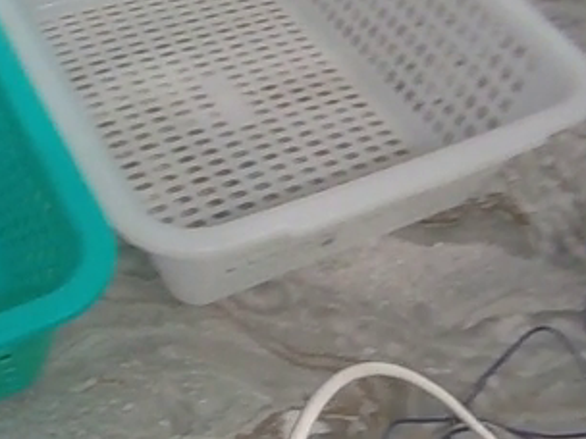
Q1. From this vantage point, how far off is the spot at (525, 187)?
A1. The camera is 48.6 cm from the spot at (525, 187).

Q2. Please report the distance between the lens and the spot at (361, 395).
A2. The spot at (361, 395) sits about 37.4 cm away.

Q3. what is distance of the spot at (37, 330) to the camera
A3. About 25.8 cm from the camera.

